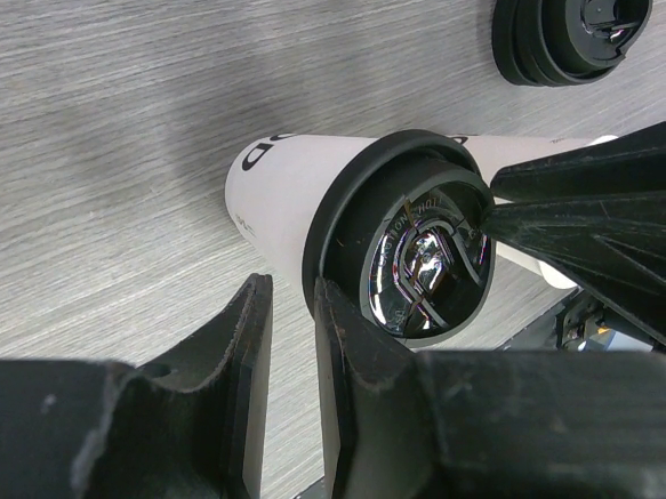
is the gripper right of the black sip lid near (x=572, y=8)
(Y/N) N
